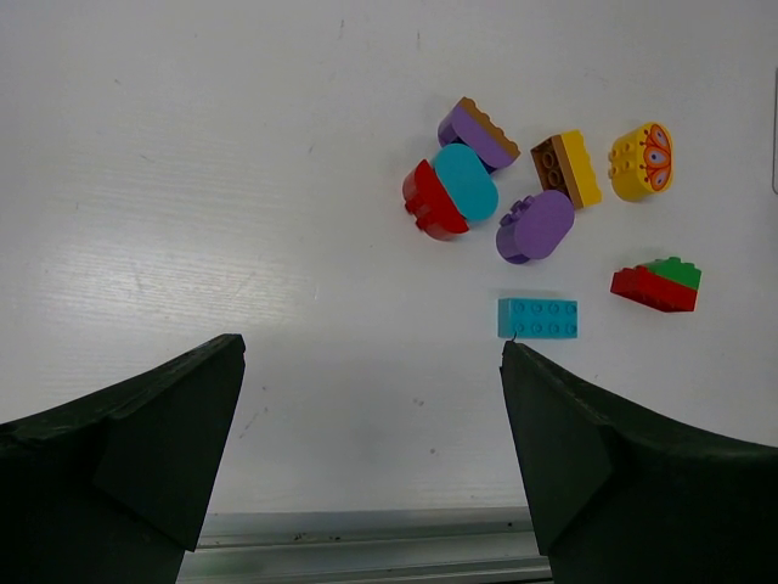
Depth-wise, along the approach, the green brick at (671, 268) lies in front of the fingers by 19.8cm.
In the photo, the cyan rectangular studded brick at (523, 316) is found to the right of the gripper.
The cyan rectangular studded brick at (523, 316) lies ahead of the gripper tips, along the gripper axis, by 14.8cm.
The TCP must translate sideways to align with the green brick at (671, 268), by 24.8cm right.
